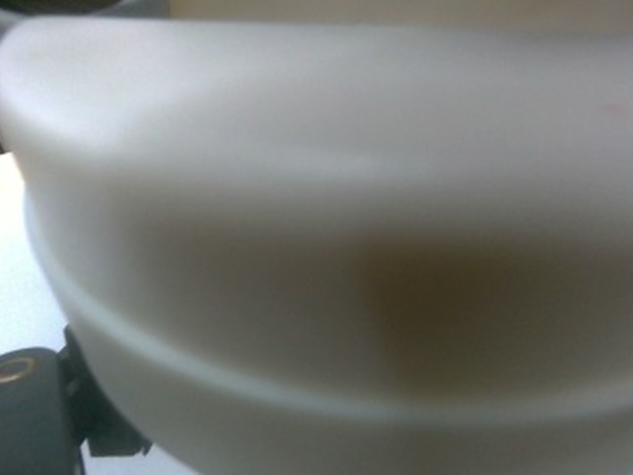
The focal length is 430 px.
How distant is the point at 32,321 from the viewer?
16.2 centimetres

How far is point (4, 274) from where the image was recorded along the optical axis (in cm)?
18.2

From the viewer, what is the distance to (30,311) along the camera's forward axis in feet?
0.54

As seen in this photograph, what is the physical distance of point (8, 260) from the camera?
18.9cm

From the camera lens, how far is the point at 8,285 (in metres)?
0.18

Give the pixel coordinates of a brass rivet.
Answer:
(12, 371)

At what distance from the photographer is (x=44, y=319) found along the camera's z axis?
0.16 m

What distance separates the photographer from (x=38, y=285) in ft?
0.58

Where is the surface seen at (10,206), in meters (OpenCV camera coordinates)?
(-0.159, -0.016, 0.220)

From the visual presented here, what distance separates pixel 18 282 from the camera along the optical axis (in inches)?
7.01
